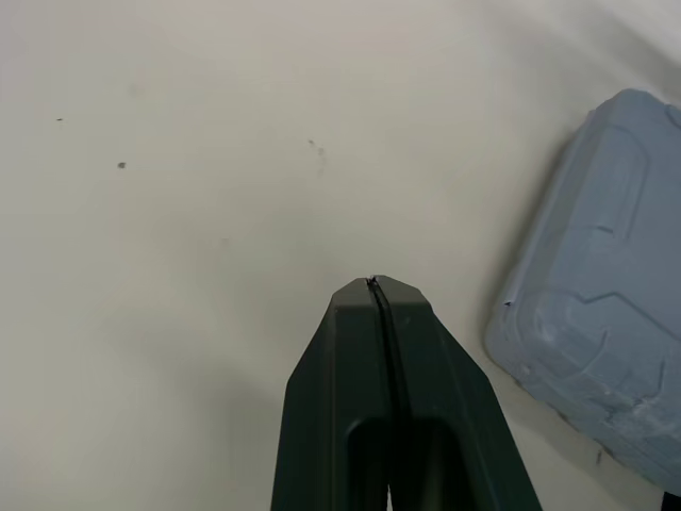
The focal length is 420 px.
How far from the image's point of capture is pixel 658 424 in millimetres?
153

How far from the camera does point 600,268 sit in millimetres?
164

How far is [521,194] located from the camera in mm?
215

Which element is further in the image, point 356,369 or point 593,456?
point 593,456

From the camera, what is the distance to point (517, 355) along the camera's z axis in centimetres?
16.1

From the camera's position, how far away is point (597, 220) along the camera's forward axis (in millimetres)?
177

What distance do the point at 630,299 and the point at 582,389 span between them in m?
0.040

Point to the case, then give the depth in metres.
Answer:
(596,309), 0.157 metres

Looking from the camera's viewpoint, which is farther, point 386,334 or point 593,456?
point 593,456

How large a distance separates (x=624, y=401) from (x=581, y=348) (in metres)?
0.025

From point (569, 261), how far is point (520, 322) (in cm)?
3.2

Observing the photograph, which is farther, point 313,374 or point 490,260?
point 490,260

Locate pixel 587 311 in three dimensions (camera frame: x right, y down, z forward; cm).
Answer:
(9.3, 2.0, 15.6)

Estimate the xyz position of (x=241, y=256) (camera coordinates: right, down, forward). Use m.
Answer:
(-0.037, -0.001, 0.166)

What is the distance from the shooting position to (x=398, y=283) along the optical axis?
8.6cm

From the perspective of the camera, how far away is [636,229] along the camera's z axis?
0.586 feet

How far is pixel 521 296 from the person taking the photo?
169 mm

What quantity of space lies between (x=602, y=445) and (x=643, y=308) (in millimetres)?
57
